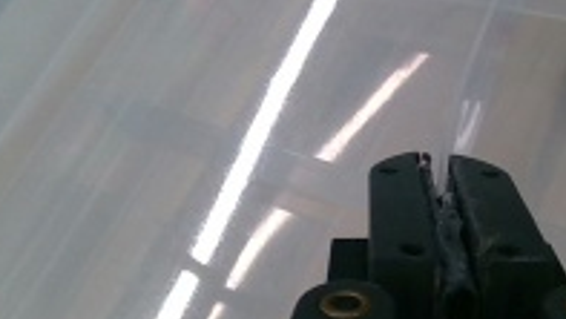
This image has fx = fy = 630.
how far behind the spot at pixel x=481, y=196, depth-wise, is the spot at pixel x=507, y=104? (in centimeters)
23.2
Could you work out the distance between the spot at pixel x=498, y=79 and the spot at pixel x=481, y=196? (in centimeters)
26.2
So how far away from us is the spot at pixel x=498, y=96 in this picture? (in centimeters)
32.8
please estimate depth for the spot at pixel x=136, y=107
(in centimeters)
41.7
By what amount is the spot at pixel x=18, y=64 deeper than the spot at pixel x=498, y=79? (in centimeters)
15.1
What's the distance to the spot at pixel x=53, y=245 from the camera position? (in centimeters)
38.7
